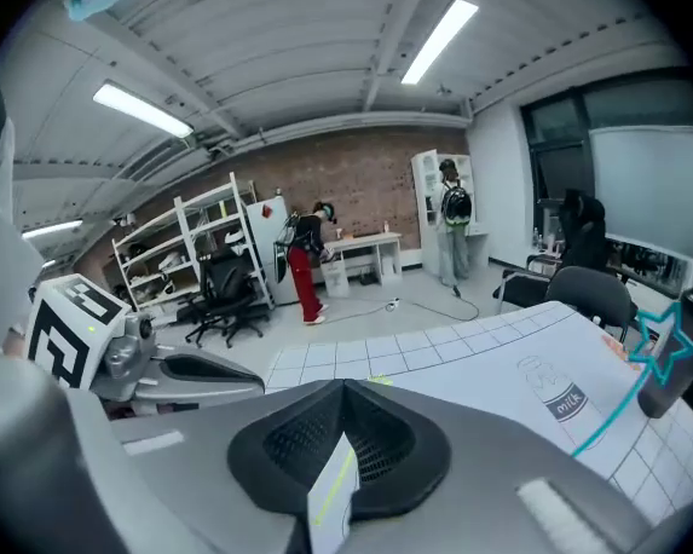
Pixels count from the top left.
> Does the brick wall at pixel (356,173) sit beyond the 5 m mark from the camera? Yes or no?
no
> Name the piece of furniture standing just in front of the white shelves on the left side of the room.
A black office chair
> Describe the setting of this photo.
It is an indoor workroom or lab with a brick back wall, a pale floor and long ceiling lights.
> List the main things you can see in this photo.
There are people wearing backpacks, black chairs, metal shelves, a desk, a white cabinet, a black-and-white marker cube, a teal star on a stick and a drawing of a milk bottle.
